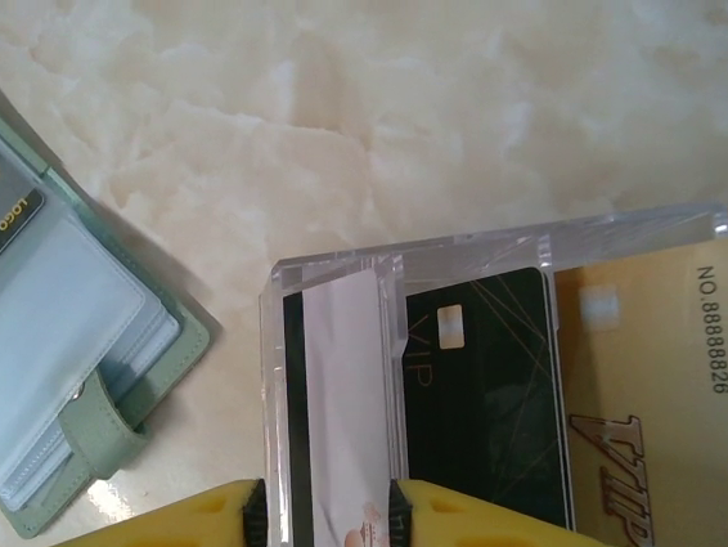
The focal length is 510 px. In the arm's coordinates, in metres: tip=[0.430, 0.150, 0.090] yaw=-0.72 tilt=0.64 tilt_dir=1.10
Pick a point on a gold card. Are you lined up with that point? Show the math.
Gold card: at (647, 386)
Where the gripper would land, going straight down: (353, 477)
Offset right in the image ≈ 0.063 m
Offset up in the image ≈ 0.021 m
Image right, in the arm's axes = (cos(yaw), sin(yaw)) = (cos(-0.72), sin(-0.72)) = (0.752, -0.659)
Image up, in the arm's axes = (-sin(yaw), cos(yaw)) = (0.659, 0.752)
Move = offset right × image right + offset up × image up = 0.063 × (0.752, -0.659) + 0.021 × (0.659, 0.752) = (0.061, -0.026) m
Goal = tip + move = (0.430, 0.150) + (0.061, -0.026) = (0.491, 0.124) m
Distance to move = √(0.061² + (-0.026)²) = 0.066 m
Lined up (within 0.02 m)? 0.066 ≥ 0.02, so no
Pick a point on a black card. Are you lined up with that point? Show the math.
Black card: at (479, 386)
Where the gripper would land, going straight down: (353, 477)
Offset right in the image ≈ 0.030 m
Offset up in the image ≈ 0.021 m
Image right, in the arm's axes = (cos(yaw), sin(yaw)) = (cos(-0.72), sin(-0.72)) = (0.752, -0.659)
Image up, in the arm's axes = (-sin(yaw), cos(yaw)) = (0.659, 0.752)
Move = offset right × image right + offset up × image up = 0.030 × (0.752, -0.659) + 0.021 × (0.659, 0.752) = (0.036, -0.004) m
Goal = tip + move = (0.430, 0.150) + (0.036, -0.004) = (0.466, 0.146) m
Distance to move = √(0.036² + (-0.004)²) = 0.036 m
Lined up (within 0.02 m)? 0.036 ≥ 0.02, so no
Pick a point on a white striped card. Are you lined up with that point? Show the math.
White striped card: at (338, 386)
Where the gripper would land, going straight down: (353, 477)
Offset right in the image ≈ -0.005 m
Offset up in the image ≈ 0.022 m
Image right, in the arm's axes = (cos(yaw), sin(yaw)) = (cos(-0.72), sin(-0.72)) = (0.752, -0.659)
Image up, in the arm's axes = (-sin(yaw), cos(yaw)) = (0.659, 0.752)
Move = offset right × image right + offset up × image up = -0.005 × (0.752, -0.659) + 0.022 × (0.659, 0.752) = (0.011, 0.020) m
Goal = tip + move = (0.430, 0.150) + (0.011, 0.020) = (0.441, 0.170) m
Distance to move = √(0.011² + 0.020²) = 0.023 m
Lined up (within 0.02 m)? 0.023 ≥ 0.02, so no
